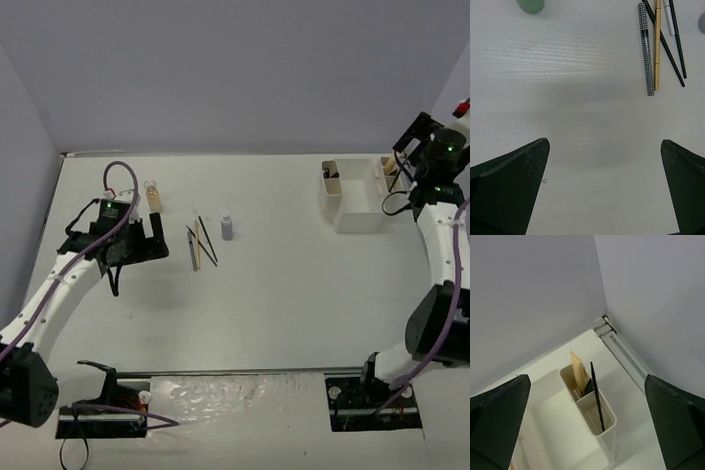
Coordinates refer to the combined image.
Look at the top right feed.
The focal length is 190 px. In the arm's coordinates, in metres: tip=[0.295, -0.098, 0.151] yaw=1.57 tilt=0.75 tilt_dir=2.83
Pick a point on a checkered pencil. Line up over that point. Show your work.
Checkered pencil: pixel (646, 49)
Going straight down, the gripper lands at: (583, 116)
Error right in the picture ~ 0.090 m
Error up in the picture ~ 0.095 m
Picture right, in the arm's axes = (cos(yaw), sin(yaw)) = (cos(1.57), sin(1.57)) = (0.001, 1.000)
Picture up, in the arm's axes = (-sin(yaw), cos(yaw)) = (-1.000, 0.001)
Move = error right * picture right + error up * picture up = 0.090 * (0.001, 1.000) + 0.095 * (-1.000, 0.001) = (-0.095, 0.090) m
Goal = tip + move = (0.295, -0.098) + (-0.095, 0.090) = (0.200, -0.008) m
Length of the move = sqrt((-0.095)**2 + 0.090**2) = 0.131 m
Lined up to begin with (within 0.02 m)? 0.131 >= 0.02, so no
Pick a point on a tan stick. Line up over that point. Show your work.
Tan stick: pixel (657, 44)
Going straight down, the gripper lands at: (583, 116)
Error right in the picture ~ 0.106 m
Error up in the picture ~ 0.102 m
Picture right, in the arm's axes = (cos(yaw), sin(yaw)) = (cos(1.57), sin(1.57)) = (0.001, 1.000)
Picture up, in the arm's axes = (-sin(yaw), cos(yaw)) = (-1.000, 0.001)
Move = error right * picture right + error up * picture up = 0.106 * (0.001, 1.000) + 0.102 * (-1.000, 0.001) = (-0.102, 0.106) m
Goal = tip + move = (0.295, -0.098) + (-0.102, 0.106) = (0.193, 0.008) m
Length of the move = sqrt((-0.102)**2 + 0.106**2) = 0.147 m
Lined up to begin with (within 0.02 m)? 0.147 >= 0.02, so no
